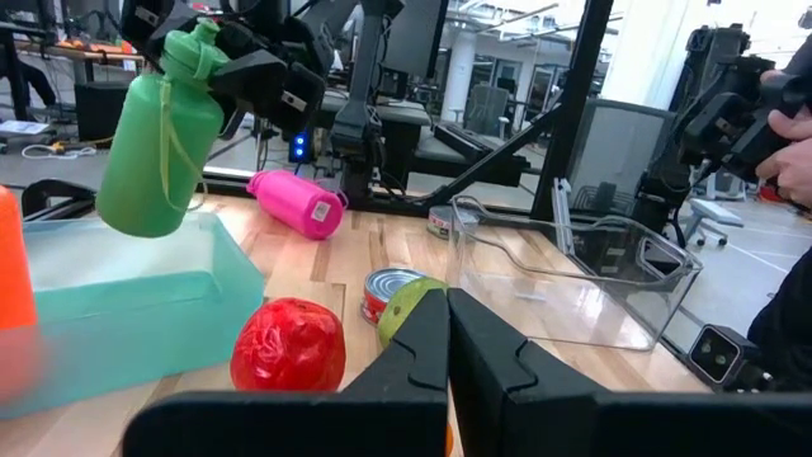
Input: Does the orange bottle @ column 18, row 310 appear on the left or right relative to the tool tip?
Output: left
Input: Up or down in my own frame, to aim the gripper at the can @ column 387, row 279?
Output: down
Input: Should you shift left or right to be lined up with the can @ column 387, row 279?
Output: left
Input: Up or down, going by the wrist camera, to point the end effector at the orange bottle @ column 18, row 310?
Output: down
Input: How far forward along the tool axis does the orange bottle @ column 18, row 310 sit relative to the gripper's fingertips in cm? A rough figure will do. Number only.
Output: 12
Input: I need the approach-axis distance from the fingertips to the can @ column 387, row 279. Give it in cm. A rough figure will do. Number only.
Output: 30
